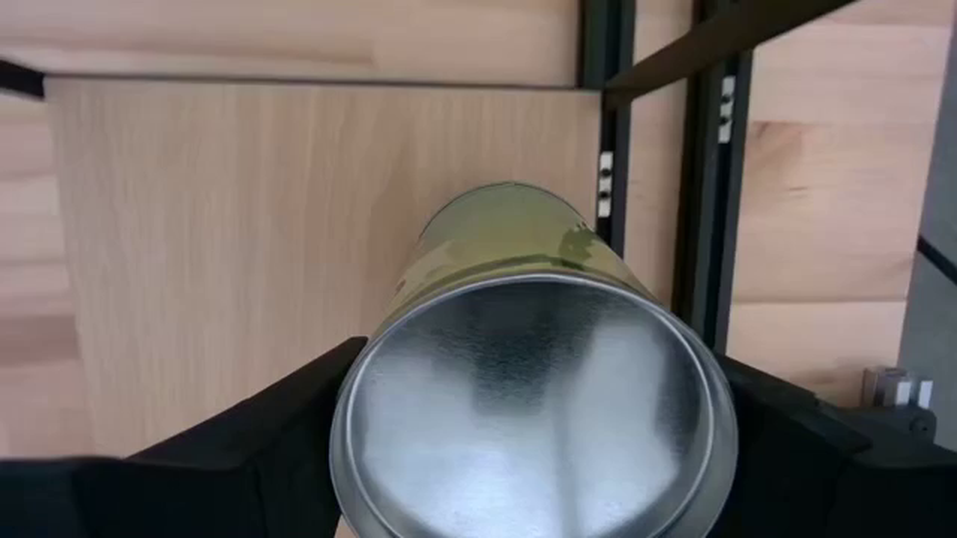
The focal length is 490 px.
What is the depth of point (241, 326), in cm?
19.3
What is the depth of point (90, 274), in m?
0.185
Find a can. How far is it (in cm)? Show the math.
Location: (533, 423)
Endpoints: (356, 360), (714, 360)
Size in pixels = 714 − 356 = 358 px
Actual size ≈ 6.1 cm
Depth = focal length × actual size ÷ size in pixels = 490 × 6.1 ÷ 358 = 8.3 cm
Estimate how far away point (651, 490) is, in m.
0.088
